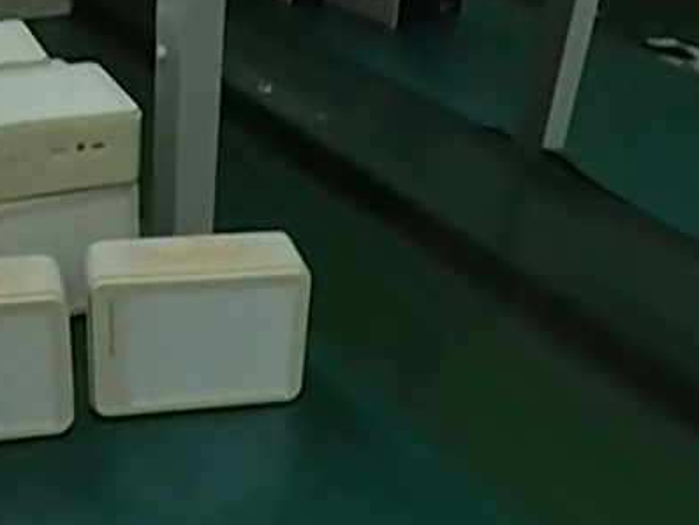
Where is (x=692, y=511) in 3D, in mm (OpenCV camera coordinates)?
(263, 191, 801)

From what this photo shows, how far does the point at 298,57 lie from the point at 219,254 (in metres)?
0.83

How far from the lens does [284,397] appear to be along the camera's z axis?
67.7cm

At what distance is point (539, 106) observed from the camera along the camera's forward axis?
1.04m

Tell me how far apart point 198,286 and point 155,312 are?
0.03 m

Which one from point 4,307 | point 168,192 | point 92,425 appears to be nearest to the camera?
point 4,307

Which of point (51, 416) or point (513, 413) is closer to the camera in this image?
point (51, 416)

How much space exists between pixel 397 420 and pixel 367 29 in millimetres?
822

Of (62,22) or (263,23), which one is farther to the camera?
(263,23)

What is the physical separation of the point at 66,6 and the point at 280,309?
0.72 meters

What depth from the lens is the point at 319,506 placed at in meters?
0.67

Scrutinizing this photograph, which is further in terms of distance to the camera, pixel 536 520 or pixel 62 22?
pixel 62 22

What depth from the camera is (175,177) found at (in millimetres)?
789

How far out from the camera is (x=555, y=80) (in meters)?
1.01

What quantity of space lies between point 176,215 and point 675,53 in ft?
5.65

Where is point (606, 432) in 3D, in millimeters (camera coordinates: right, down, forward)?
(192, 128, 780)

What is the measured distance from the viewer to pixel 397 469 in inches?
27.62

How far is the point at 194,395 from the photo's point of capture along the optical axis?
2.123 feet

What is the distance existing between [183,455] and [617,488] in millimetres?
347

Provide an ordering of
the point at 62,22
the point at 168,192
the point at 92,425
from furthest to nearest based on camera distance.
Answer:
the point at 62,22
the point at 168,192
the point at 92,425

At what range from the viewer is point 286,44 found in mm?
1399

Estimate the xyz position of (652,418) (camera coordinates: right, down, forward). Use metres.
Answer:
(0.229, 0.118, 0.791)

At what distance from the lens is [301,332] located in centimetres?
65.7
